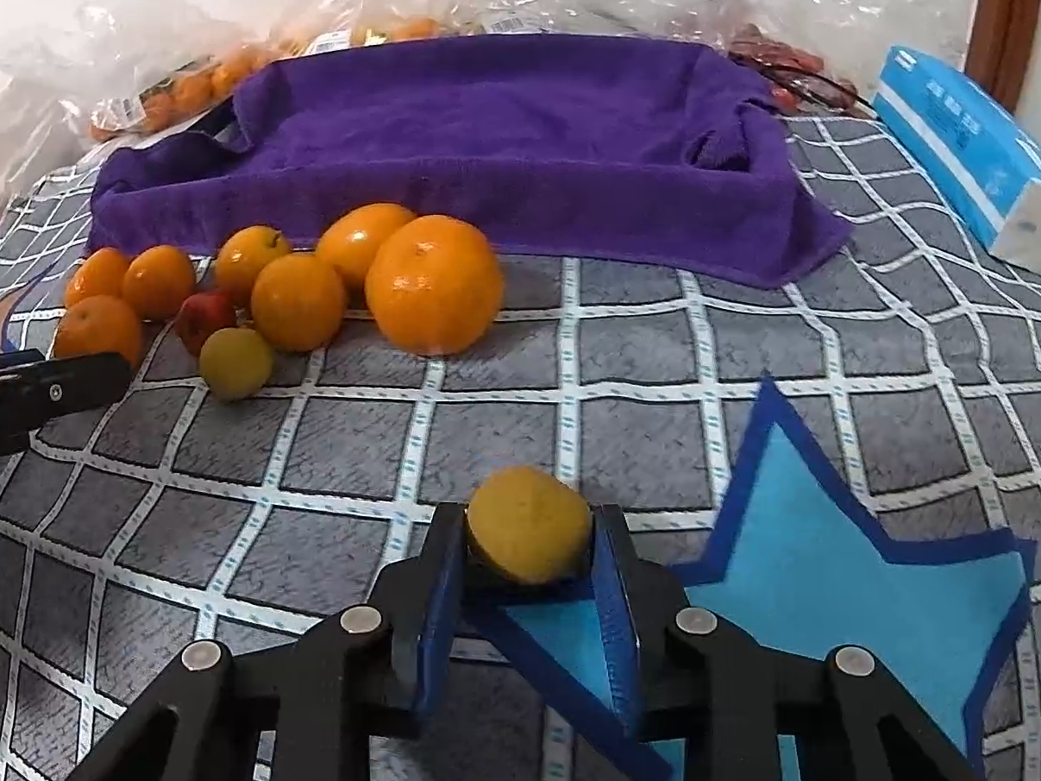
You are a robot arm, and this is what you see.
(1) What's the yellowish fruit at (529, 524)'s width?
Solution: about 2.6 centimetres
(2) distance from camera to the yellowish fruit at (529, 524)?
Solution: about 10.5 centimetres
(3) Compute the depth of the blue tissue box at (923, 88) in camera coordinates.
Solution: about 21.6 centimetres
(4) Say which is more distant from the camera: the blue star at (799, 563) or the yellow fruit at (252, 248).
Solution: the yellow fruit
